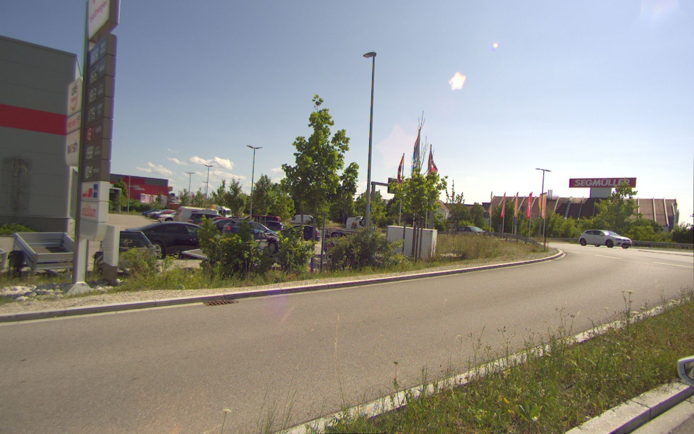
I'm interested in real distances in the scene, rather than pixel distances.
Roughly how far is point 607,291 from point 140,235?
13.0 meters

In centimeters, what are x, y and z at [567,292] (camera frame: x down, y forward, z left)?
(144, 733, -448)

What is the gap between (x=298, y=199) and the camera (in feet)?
39.7

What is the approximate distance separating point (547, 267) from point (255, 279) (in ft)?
28.6

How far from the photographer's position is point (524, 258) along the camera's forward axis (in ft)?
42.0

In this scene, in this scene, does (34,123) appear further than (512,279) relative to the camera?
Yes

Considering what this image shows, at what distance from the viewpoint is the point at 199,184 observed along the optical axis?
5229 centimetres

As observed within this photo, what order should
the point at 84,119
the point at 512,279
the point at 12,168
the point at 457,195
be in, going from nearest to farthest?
the point at 84,119 < the point at 512,279 < the point at 12,168 < the point at 457,195

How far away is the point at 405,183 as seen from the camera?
14.3 meters

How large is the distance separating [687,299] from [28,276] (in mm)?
13579

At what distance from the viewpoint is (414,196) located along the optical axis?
1325cm

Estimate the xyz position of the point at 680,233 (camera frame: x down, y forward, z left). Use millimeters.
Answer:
(2018, 54358, -50502)

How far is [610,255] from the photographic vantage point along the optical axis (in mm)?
15512

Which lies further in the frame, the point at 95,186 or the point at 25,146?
the point at 25,146

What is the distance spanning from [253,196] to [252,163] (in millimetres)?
3788

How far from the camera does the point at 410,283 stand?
312 inches

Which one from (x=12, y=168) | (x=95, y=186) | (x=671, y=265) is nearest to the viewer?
(x=95, y=186)

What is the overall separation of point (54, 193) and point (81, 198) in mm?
14599

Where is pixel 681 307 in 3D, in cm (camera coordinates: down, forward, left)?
(123, 516, -482)

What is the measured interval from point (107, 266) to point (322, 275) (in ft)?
16.6

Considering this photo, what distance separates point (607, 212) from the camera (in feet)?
176

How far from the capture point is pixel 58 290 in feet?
24.0

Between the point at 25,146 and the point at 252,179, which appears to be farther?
the point at 252,179
